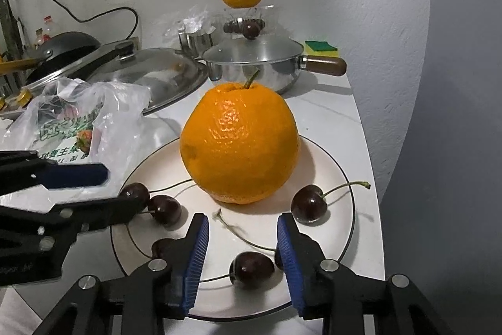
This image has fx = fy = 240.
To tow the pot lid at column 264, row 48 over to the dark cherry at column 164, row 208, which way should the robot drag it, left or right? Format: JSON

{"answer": "left"}

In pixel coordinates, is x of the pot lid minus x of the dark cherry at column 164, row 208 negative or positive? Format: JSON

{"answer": "positive"}

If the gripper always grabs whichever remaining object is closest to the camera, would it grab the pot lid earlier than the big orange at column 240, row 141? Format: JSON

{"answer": "no"}

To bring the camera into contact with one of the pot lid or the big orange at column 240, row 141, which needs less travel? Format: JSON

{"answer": "the big orange"}

